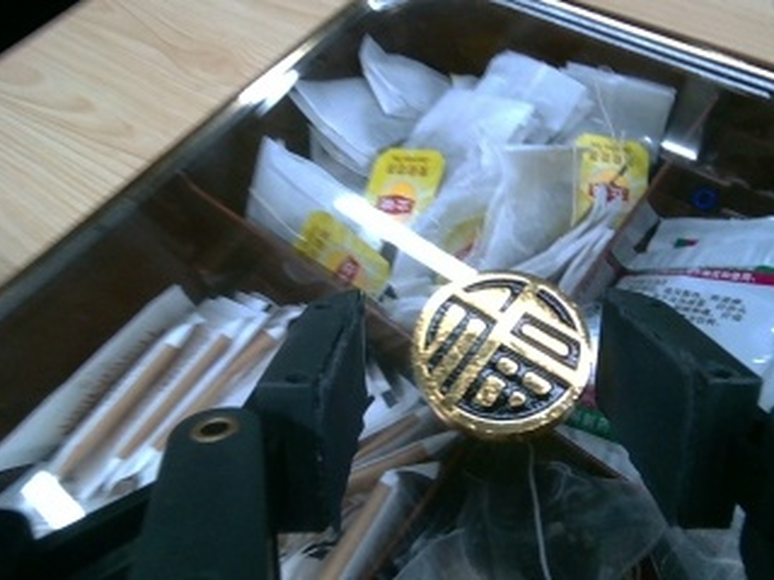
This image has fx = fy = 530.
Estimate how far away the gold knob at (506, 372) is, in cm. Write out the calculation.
True size ≈ 3.2 cm
Edge pixels: (481, 273), (521, 432)
Size in pixels = √((521 - 481)² + (432 - 273)²) = 164 px
Distance from the camera = focal length · true size / size in pixels = 530 · 3.2 / 164 = 10.3 cm
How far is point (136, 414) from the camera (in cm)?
14.9
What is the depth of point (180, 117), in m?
0.265
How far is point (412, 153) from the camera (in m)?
0.170
